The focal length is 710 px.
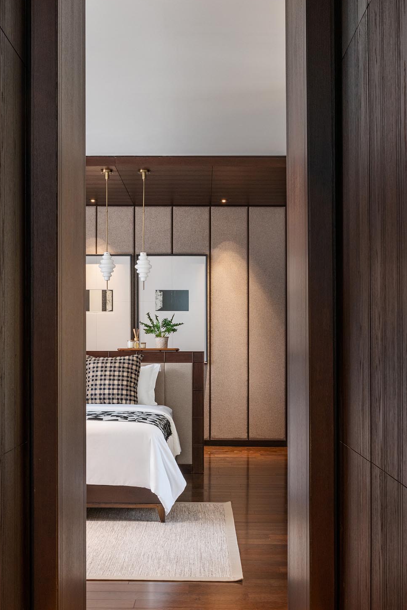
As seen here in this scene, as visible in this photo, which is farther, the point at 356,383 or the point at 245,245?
the point at 245,245

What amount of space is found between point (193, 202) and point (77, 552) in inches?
225

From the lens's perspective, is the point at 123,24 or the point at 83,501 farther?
the point at 123,24

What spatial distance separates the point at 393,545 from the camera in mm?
1621

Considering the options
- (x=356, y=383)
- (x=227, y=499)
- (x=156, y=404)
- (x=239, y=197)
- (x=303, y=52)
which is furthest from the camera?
(x=239, y=197)

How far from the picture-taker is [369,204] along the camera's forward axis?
191cm

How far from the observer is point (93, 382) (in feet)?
19.2

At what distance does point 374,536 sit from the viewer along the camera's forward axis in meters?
1.81

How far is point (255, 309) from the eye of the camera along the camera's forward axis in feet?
25.8

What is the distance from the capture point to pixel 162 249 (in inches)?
313

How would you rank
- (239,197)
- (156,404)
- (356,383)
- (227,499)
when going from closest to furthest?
(356,383) < (227,499) < (156,404) < (239,197)

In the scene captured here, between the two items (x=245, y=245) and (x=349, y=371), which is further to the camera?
(x=245, y=245)

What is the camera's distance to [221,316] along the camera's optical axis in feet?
26.0

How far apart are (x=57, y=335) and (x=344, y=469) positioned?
1.02 meters

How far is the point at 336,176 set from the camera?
235cm

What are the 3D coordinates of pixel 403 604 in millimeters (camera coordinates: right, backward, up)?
(441, -1523, -660)

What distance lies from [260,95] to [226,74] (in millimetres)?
414

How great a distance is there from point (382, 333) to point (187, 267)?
6.21m

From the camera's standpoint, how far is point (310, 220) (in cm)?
231

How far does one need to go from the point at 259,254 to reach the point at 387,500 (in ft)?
20.7

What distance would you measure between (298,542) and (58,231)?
1.36 meters

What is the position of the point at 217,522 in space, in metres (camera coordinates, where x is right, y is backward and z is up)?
(0.09, -4.49, -1.39)

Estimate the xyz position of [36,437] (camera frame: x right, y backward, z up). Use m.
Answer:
(-0.54, -2.29, -0.43)
